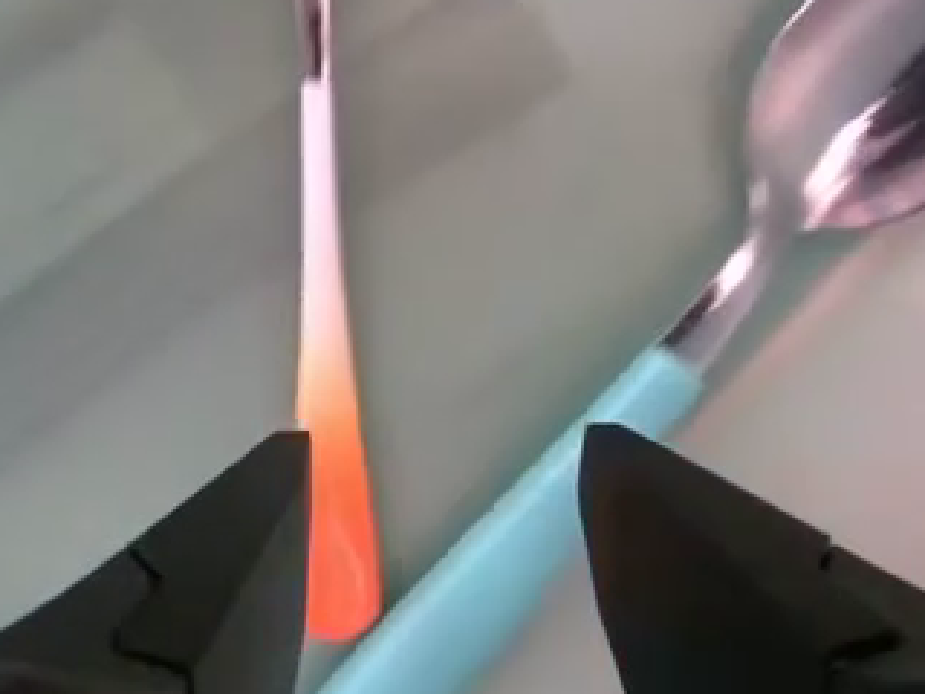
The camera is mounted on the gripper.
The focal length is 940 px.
Query: how far left right up down to get on the orange-handled metal spoon seen at x=313, y=206
Measure in meters.
Result: 0.018 metres to the left / 0.018 metres up
Query: Where is the light-blue-handled metal spoon seen at x=819, y=151 left-right relative to the gripper fingers, and how far? Measure in meters.
Result: 0.058 metres to the right
Query: The light-blue-handled metal spoon seen at x=819, y=151: still ahead of the fingertips after they advance 0.062 metres in the direction they face? Reply YES or NO.
Result: NO
Query: I'm the arm. In my wrist camera, how far is the light-blue-handled metal spoon seen at x=819, y=151 above or below where I'm pointing? Measure in meters.
Result: 0.029 metres up
Query: The orange-handled metal spoon seen at x=313, y=206 — how far ahead of the fingertips along the approach axis? Measure in meters.
Result: about 0.049 metres
